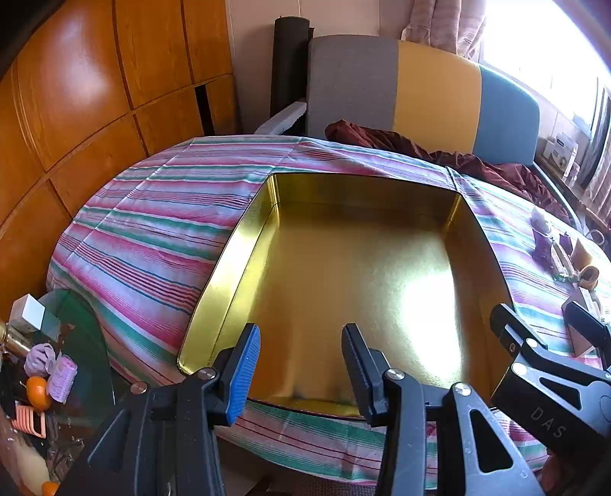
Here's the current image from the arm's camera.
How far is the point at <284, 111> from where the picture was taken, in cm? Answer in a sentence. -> From the viewpoint of this photo, the point at <284, 111> is 75.0 cm away.
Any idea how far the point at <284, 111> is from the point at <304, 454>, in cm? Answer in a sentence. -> As the crow flies, the point at <284, 111> to the point at <304, 454> is 95.6 cm.
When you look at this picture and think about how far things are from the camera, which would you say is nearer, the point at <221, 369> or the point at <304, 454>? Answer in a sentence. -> Out of the point at <221, 369> and the point at <304, 454>, closest to the camera is the point at <221, 369>.
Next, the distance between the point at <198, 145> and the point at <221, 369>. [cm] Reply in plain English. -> Straight-line distance, the point at <198, 145> to the point at <221, 369>: 66.3 cm.
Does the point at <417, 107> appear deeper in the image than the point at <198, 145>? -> yes
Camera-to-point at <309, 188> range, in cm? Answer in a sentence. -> The distance from the camera to the point at <309, 188> is 31.8 cm.
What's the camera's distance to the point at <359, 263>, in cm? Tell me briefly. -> The depth of the point at <359, 263> is 26.1 cm.
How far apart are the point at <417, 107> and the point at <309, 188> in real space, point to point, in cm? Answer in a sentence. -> The estimated distance from the point at <309, 188> to the point at <417, 107> is 81.3 cm.
